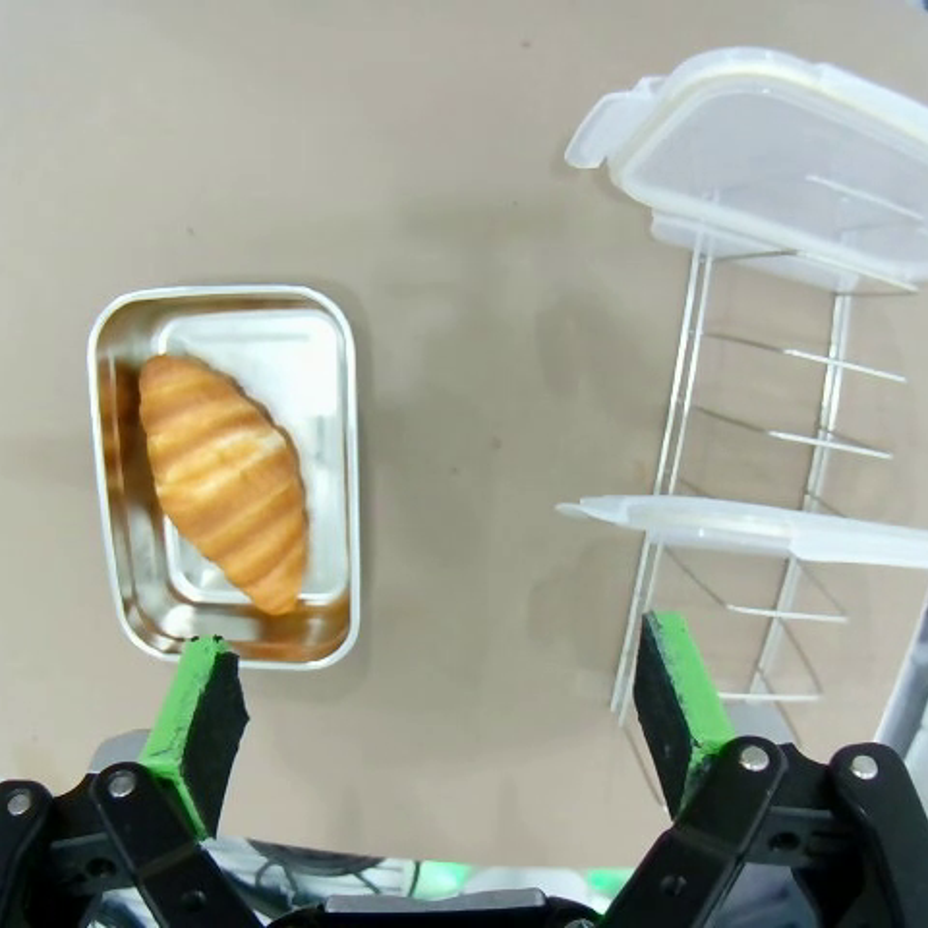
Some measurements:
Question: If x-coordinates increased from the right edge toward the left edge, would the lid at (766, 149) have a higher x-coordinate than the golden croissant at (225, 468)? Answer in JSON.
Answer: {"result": "no"}

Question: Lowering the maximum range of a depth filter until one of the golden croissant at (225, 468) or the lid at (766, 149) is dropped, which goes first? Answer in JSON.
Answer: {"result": "the golden croissant"}

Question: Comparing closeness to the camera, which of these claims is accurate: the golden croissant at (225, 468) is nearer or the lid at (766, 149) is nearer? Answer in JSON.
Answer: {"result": "the lid is nearer"}

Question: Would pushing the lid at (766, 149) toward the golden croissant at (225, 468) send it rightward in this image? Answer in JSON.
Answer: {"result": "no"}

